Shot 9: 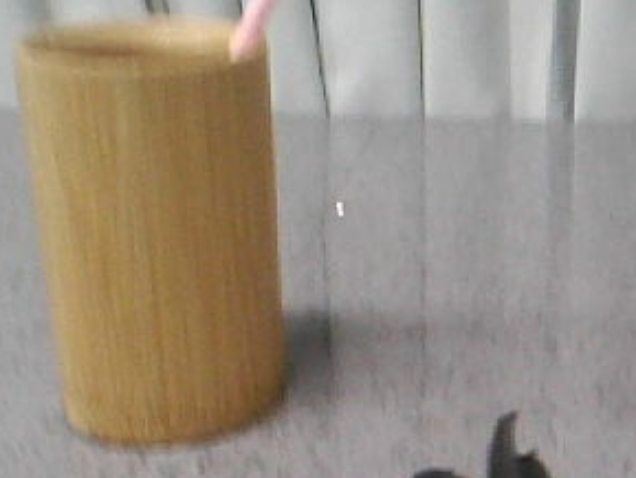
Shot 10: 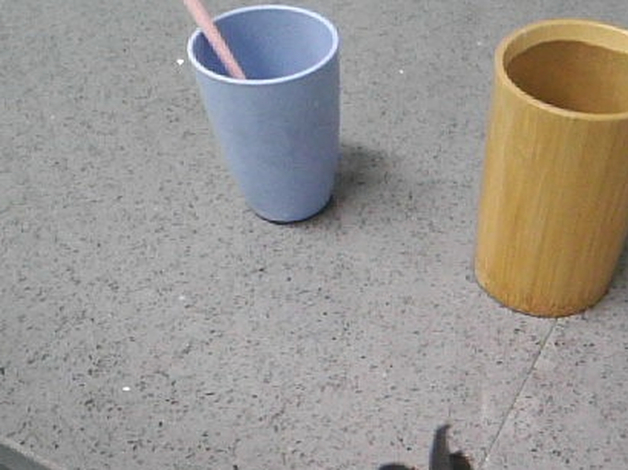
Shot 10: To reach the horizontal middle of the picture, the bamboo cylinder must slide left.
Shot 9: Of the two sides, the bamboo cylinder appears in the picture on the left.
